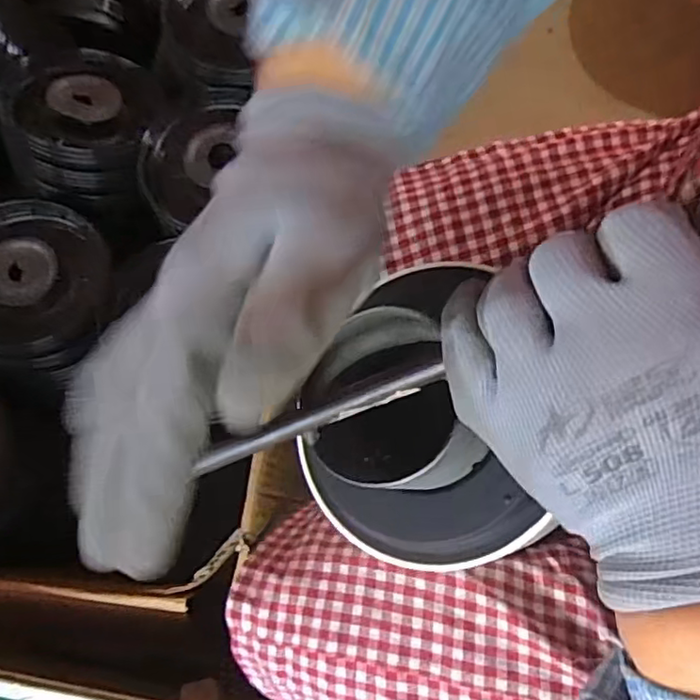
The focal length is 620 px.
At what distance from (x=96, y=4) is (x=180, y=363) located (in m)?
0.658

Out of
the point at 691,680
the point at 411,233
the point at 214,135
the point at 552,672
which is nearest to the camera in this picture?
the point at 691,680

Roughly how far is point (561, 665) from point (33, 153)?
1.842ft

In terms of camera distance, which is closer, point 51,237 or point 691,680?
point 691,680

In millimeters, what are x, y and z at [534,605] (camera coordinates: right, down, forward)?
(96, 132, 305)

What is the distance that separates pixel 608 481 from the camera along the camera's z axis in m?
0.177

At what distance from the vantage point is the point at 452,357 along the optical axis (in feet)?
0.687

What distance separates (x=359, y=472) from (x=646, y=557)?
0.144 m

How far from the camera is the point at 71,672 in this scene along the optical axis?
1.785 ft

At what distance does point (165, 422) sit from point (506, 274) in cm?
11.7

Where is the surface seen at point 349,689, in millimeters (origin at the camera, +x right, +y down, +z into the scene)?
(0, 178, 311)

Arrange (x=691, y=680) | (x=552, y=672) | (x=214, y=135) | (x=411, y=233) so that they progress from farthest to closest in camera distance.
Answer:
(x=214, y=135) → (x=411, y=233) → (x=552, y=672) → (x=691, y=680)

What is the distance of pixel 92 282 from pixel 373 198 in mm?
427

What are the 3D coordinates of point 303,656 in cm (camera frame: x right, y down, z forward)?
(-2.5, 16.4, 32.1)

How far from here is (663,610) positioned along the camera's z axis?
0.575 ft

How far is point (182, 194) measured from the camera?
0.560 metres

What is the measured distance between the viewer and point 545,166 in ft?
1.243

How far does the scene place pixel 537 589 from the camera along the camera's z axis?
309 mm

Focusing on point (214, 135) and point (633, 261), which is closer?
point (633, 261)

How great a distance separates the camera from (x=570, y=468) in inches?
7.10

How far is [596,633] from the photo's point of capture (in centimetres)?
29.3

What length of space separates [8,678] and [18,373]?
243 millimetres

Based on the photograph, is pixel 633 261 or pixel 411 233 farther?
pixel 411 233
